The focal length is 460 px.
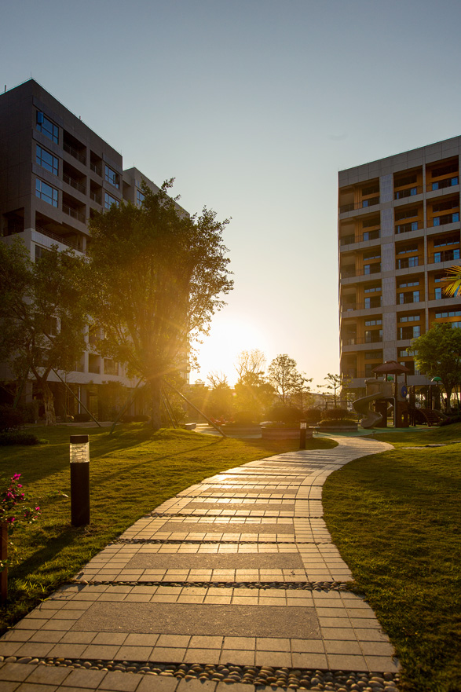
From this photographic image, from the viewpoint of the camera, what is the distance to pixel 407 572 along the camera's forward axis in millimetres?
3967

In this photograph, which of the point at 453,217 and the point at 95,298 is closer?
the point at 95,298

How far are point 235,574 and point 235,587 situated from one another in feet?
0.84

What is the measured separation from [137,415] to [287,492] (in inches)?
956

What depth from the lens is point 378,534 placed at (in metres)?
5.15

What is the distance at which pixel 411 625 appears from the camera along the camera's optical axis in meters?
3.01

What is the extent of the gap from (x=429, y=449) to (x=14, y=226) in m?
38.8

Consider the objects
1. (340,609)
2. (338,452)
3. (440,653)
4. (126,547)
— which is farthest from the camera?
(338,452)

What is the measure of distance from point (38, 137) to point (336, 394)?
141 ft

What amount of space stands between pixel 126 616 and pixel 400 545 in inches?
115

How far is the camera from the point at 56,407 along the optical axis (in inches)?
1668

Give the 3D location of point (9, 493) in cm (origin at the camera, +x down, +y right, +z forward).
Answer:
(126, -188, 389)

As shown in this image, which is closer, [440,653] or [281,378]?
[440,653]

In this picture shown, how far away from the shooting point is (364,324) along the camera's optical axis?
6253 centimetres

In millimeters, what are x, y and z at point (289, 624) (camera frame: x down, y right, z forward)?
(1884, 398, 3080)

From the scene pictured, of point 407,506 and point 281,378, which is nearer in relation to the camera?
point 407,506

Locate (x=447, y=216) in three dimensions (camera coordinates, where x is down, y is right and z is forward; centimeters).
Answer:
(-1606, 2686, 5650)

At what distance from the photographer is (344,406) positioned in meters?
53.8

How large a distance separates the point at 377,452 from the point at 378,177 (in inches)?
2195

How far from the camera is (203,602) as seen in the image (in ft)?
11.3

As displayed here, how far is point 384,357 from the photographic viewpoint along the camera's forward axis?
58.2 m

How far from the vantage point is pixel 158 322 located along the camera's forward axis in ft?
66.3

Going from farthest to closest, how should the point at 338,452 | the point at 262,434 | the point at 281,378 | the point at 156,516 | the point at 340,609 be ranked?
1. the point at 281,378
2. the point at 262,434
3. the point at 338,452
4. the point at 156,516
5. the point at 340,609
